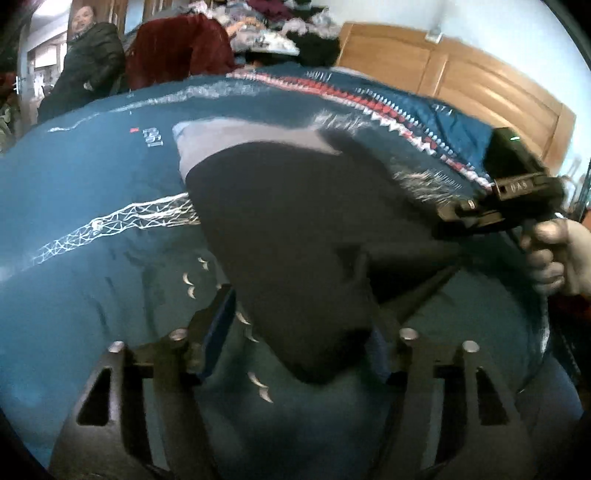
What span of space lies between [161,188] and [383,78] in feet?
3.946

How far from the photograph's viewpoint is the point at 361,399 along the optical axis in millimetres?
104

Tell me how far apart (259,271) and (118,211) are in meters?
0.163

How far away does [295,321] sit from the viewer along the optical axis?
5.10 inches

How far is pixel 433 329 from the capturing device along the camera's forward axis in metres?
0.143

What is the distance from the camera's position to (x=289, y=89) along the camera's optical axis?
1.930 ft

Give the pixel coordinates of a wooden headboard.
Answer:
[461, 74]

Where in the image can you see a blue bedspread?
(92, 192)

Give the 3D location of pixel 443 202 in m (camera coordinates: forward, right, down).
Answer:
(0.279, 0.221, -0.047)

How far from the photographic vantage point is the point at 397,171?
31.4 centimetres

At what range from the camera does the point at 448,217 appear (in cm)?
21.2

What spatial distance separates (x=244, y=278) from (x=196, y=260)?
48mm

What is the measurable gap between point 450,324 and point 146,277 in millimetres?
251

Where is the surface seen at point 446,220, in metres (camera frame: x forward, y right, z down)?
(0.214, 0.172, -0.016)

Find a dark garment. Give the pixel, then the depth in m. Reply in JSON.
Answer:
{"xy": [295, 236], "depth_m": 0.179}

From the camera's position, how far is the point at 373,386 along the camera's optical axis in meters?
0.110

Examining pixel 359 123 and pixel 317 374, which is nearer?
pixel 317 374

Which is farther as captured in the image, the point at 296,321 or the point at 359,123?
the point at 359,123

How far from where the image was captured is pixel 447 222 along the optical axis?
0.704ft

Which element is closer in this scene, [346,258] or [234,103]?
[346,258]
